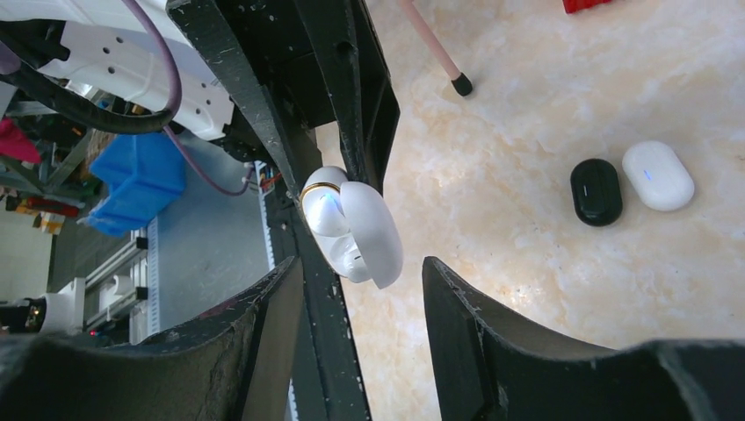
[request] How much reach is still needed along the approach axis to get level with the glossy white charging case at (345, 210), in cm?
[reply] 2 cm.
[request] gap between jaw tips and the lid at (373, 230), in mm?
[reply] 14 mm.
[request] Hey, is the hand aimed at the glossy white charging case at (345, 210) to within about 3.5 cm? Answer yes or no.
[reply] Yes.
